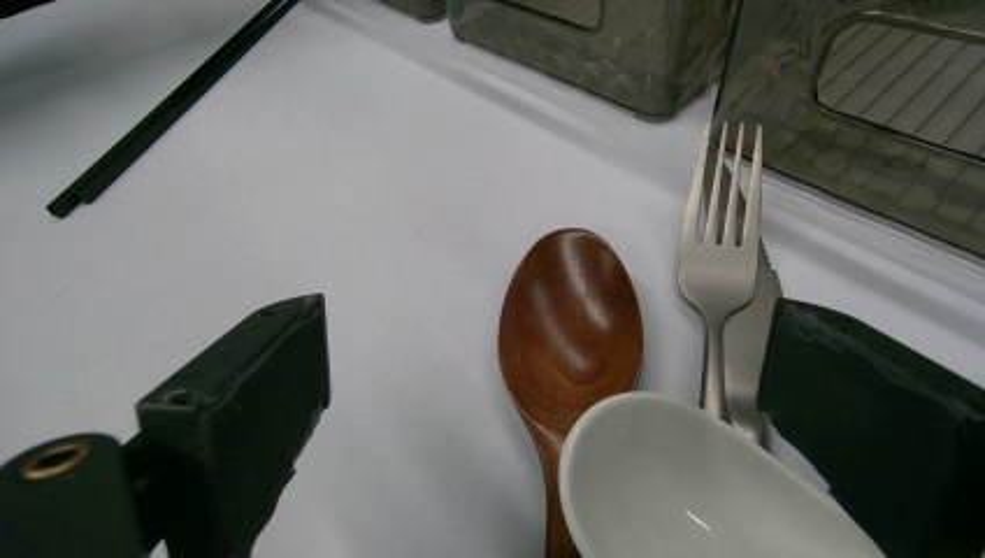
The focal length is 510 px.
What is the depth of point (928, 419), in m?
0.059
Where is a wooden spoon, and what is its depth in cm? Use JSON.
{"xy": [570, 319], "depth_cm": 14.3}
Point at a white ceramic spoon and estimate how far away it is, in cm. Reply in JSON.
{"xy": [674, 491], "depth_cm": 10.6}
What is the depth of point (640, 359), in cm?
13.7
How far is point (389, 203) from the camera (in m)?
0.206
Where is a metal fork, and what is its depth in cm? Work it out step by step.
Position in the image: (719, 252)
Opposite edges: (680, 266), (756, 275)
Apparent span = √((756 - 680)² + (275 - 266)²) = 77 px
True span ≈ 2.3 cm
Distance from the camera = focal length · true span / apparent span = 510 · 2.3 / 77 = 15.2 cm
